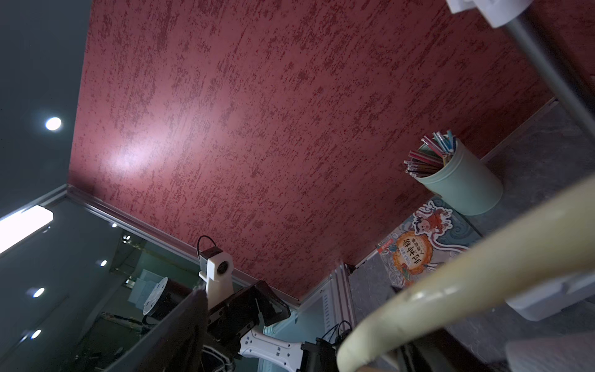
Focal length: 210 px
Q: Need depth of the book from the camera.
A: 54.5 cm
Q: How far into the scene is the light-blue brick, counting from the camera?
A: not in frame
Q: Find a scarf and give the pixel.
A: not in frame
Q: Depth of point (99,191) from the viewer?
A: 69.6 cm
